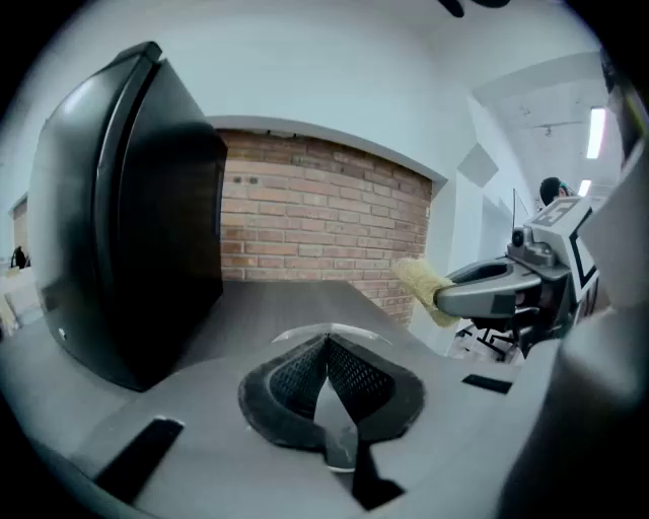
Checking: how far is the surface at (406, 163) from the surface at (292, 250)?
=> About 30.0 in
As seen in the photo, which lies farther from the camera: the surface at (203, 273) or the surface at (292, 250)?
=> The surface at (292, 250)
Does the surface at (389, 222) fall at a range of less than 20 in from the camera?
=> Nope
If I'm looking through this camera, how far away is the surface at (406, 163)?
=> About 27.6 in
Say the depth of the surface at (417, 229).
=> About 35.0 in
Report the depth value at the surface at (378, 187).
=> About 30.0 in
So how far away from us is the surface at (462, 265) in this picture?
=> About 31.9 in
